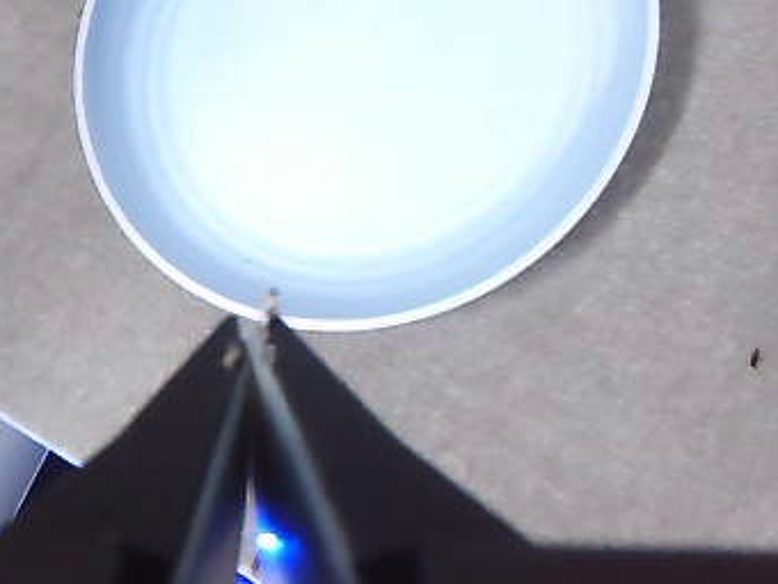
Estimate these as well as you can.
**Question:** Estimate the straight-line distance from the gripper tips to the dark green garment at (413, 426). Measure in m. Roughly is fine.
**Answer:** No dark green garment in view, so I can't say.

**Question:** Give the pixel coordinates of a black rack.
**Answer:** I can't tell, because I don't see any black rack.

